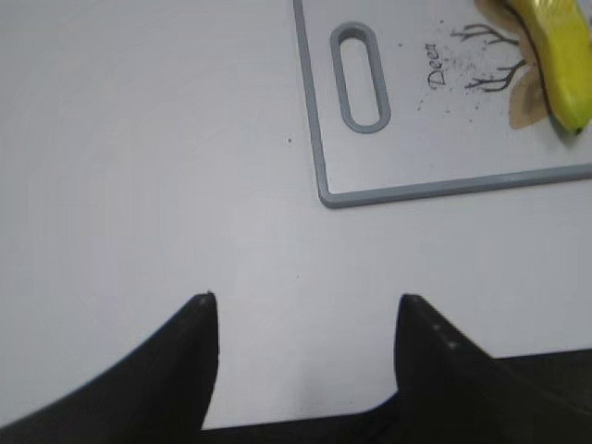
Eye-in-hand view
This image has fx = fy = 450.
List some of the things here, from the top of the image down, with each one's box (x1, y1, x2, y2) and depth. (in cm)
yellow banana: [506, 0, 592, 132], 36.2 cm
white cutting board: [302, 0, 592, 193], 36.8 cm

